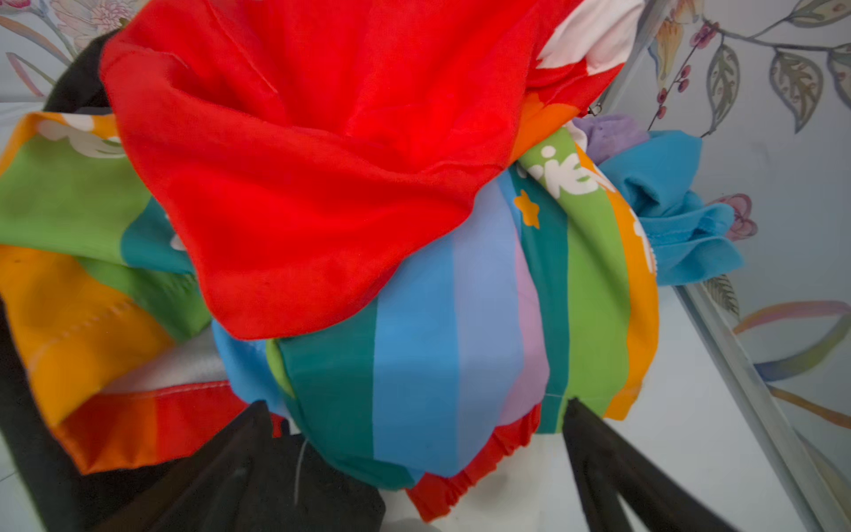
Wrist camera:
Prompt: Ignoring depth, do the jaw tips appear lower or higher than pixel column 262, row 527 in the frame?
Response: higher

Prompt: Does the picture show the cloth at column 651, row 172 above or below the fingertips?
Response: above

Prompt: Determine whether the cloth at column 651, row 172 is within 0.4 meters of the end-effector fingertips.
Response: yes

